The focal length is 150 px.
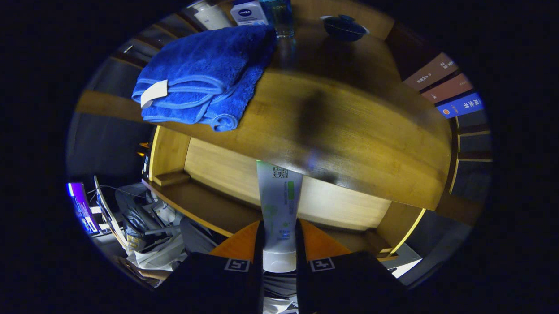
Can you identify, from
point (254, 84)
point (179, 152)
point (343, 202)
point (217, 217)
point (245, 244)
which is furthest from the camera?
point (179, 152)

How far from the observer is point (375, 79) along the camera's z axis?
137 millimetres

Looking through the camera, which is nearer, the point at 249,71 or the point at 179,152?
the point at 249,71

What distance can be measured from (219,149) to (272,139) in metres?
0.17

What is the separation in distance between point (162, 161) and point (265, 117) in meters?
0.23

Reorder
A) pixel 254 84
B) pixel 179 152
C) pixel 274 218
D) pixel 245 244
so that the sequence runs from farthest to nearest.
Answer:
pixel 179 152 > pixel 254 84 > pixel 274 218 > pixel 245 244

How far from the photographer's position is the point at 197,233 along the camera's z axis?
0.39m

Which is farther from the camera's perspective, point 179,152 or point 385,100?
point 179,152

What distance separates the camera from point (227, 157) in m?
0.28

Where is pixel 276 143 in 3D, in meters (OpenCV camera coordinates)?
(-0.003, -0.018, 0.161)

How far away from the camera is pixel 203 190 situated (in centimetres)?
27.7

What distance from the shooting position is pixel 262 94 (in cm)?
16.2

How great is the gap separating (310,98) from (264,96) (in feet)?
0.18

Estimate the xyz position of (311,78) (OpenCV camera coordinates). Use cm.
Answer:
(3.9, -11.0, 15.3)

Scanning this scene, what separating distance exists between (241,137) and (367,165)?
5.95 inches

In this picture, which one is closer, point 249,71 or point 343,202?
point 249,71

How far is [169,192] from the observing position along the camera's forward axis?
8.04 inches

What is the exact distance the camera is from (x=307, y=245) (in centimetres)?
8.6

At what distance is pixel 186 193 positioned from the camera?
234mm

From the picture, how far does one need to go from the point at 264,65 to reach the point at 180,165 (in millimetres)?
294

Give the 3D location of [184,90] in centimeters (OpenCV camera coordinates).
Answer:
(-10.3, -8.5, 11.9)

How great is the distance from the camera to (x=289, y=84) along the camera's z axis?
157mm

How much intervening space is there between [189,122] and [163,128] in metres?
0.11
